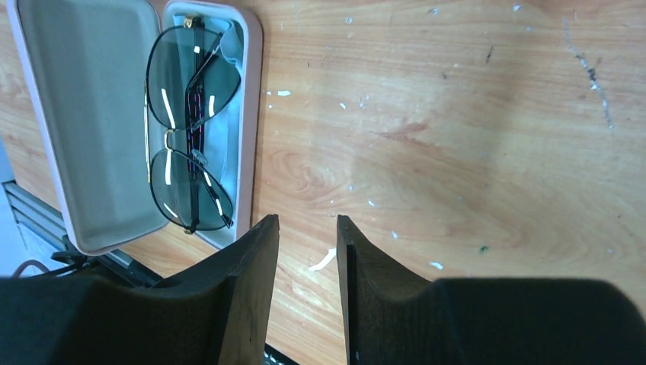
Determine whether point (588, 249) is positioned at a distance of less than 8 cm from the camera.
No
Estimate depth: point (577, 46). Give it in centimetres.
~11.4 cm
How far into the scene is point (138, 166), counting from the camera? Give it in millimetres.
~232 mm
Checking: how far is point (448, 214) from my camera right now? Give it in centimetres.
~15.8 cm
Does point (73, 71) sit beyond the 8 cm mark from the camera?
Yes
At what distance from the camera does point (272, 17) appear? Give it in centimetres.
~17.5 cm
